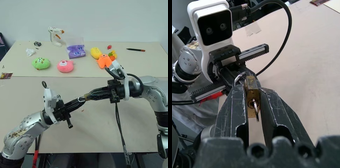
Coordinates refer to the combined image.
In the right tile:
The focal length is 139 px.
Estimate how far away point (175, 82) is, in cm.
33.0
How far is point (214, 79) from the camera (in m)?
0.192
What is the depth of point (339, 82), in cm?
25.5
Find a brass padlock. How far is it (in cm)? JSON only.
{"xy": [252, 94], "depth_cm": 9.4}
